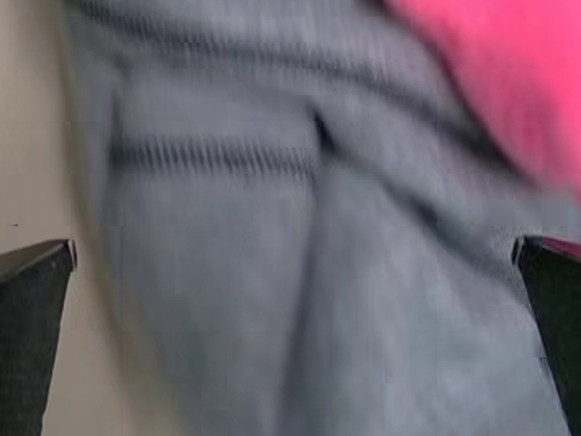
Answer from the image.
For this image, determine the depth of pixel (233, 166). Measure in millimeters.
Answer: Approx. 145 mm.
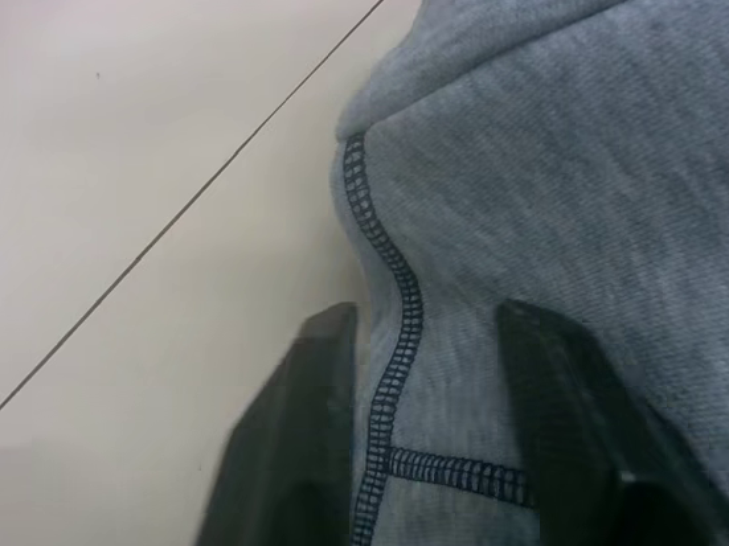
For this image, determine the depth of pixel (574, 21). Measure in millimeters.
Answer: Approx. 82 mm.
